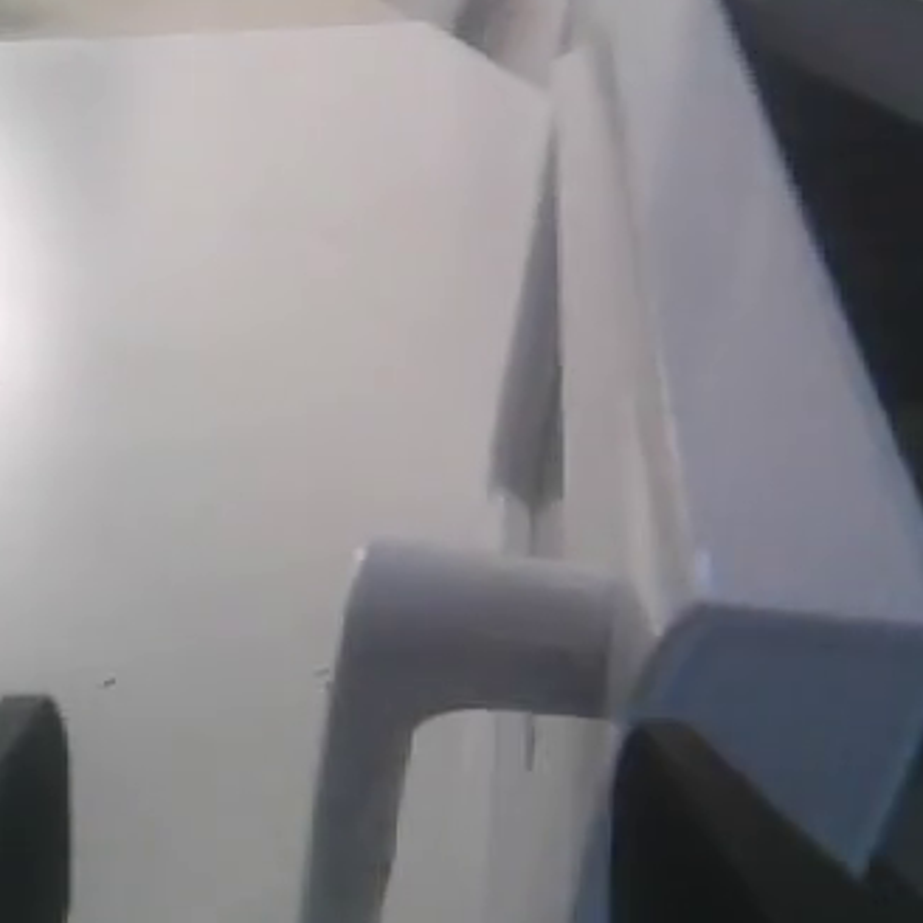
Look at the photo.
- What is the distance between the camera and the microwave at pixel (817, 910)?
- 8.5 centimeters.
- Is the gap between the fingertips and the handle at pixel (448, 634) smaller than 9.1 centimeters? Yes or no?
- Yes.
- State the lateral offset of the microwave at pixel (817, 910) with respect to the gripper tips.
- About 2.9 centimeters right.
